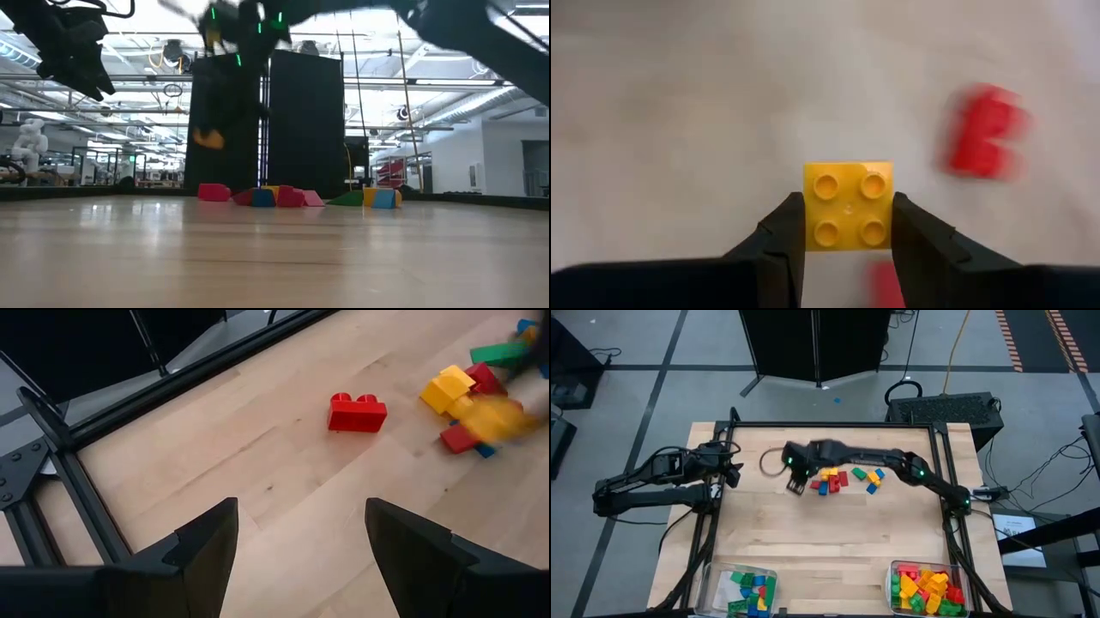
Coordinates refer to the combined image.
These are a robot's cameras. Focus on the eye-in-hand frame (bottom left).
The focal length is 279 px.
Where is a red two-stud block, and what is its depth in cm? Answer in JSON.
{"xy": [356, 411], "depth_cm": 32.1}
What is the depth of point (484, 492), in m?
0.316
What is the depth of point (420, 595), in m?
0.073
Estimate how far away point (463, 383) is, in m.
0.344
